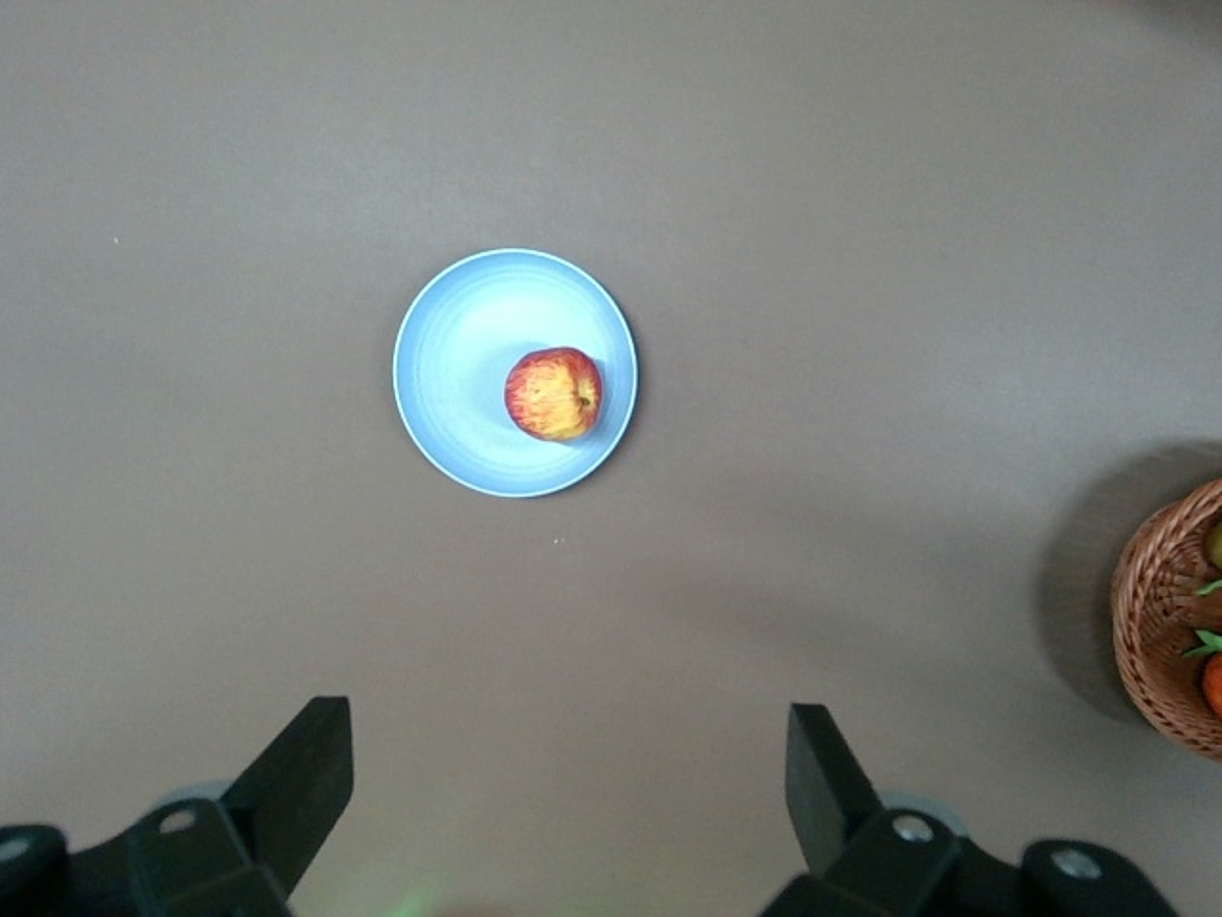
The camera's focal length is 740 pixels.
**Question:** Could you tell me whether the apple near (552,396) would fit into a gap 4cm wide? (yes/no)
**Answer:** No

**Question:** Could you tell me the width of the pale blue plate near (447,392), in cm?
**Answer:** 20.3cm

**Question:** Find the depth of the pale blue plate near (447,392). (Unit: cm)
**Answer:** 62.0cm

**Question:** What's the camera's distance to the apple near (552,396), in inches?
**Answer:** 21.6in

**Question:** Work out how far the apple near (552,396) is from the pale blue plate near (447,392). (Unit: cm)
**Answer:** 11.8cm

